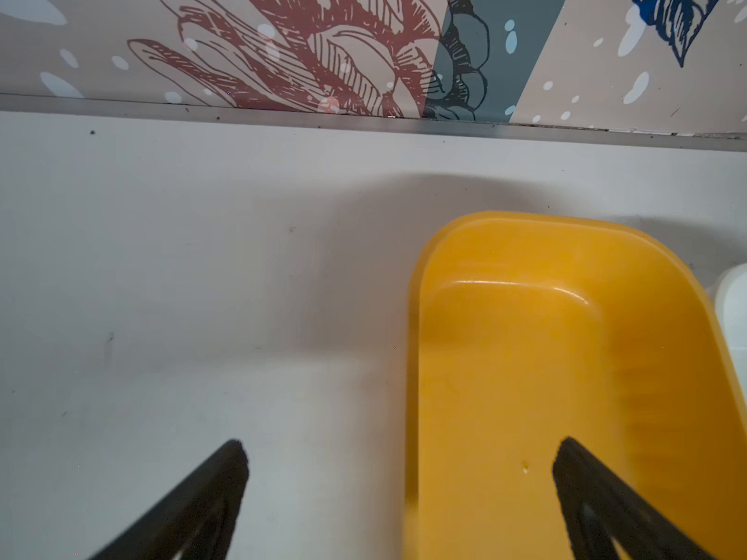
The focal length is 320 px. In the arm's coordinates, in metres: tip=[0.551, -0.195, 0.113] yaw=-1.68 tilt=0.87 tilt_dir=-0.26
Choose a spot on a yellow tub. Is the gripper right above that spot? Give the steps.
Yellow tub: pixel (566, 337)
Spot straight below the gripper: (367, 435)
Gap right in the picture ≈ 0.134 m
Gap up in the picture ≈ 0.054 m
Picture right, in the arm's axes = (cos(yaw), sin(yaw)) = (cos(-1.68), sin(-1.68)) = (-0.109, -0.994)
Picture up, in the arm's axes = (-sin(yaw), cos(yaw)) = (0.994, -0.109)
Move = gap right × picture right + gap up × picture up = 0.134 × (-0.109, -0.994) + 0.054 × (0.994, -0.109) = (0.039, -0.139) m
Target = tip + move = (0.551, -0.195) + (0.039, -0.139) = (0.590, -0.334) m
Length of the move = √(0.039² + (-0.139)²) = 0.144 m
Lined up (within 0.02 m)? 0.144 ≥ 0.02, so no
